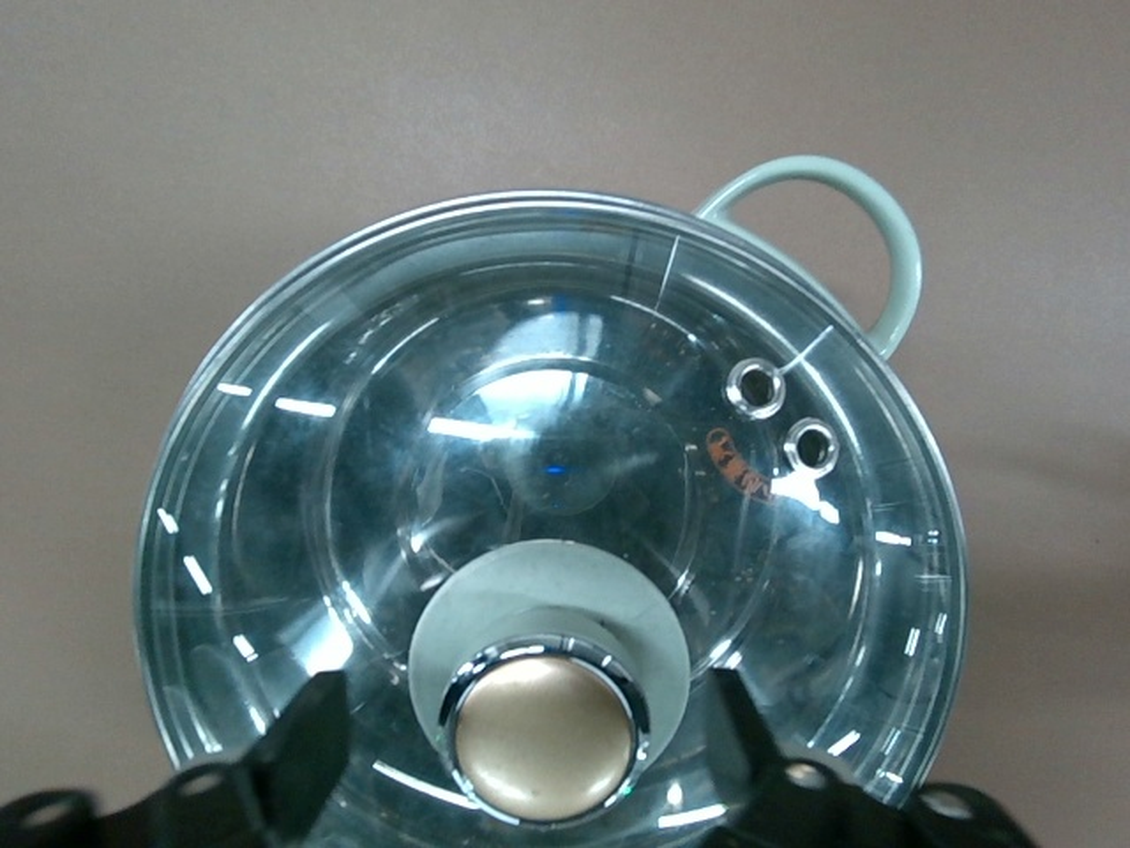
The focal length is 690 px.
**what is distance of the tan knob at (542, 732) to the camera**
Seen from the camera, the tan knob at (542, 732) lies at a depth of 14.2 centimeters.

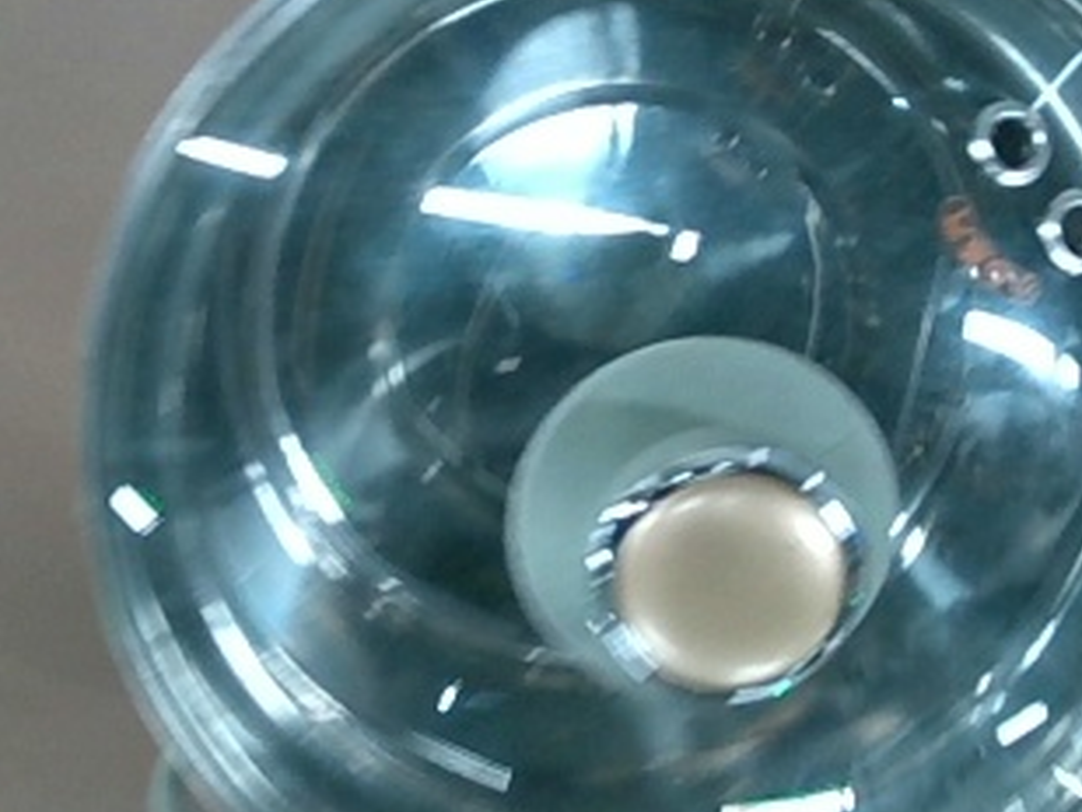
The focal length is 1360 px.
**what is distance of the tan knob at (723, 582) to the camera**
Seen from the camera, the tan knob at (723, 582) lies at a depth of 21.9 centimeters.

